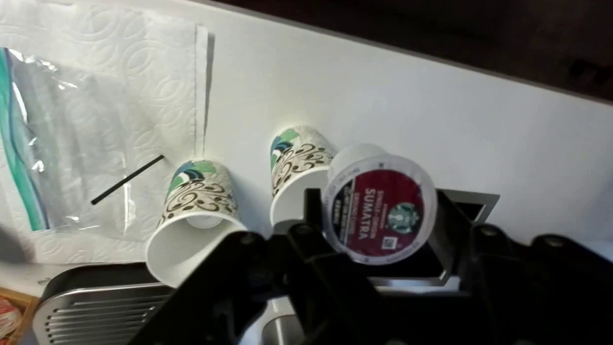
**Question:** depth from camera for pixel (320, 105)
A rough figure will do. Spell it out.
**Answer:** Thirty-eight centimetres.

**Question:** Pixel (580, 204) closer than pixel (552, 68)?
**Answer:** Yes.

**Question:** In this picture, how far from the camera is pixel (428, 192)? A rough figure will do. Spell it out.
**Answer:** Fifteen centimetres.

**Question:** Need depth of pixel (467, 41) from the camera. A rough figure will do. Spell it out.
**Answer:** One hundred thirty centimetres.

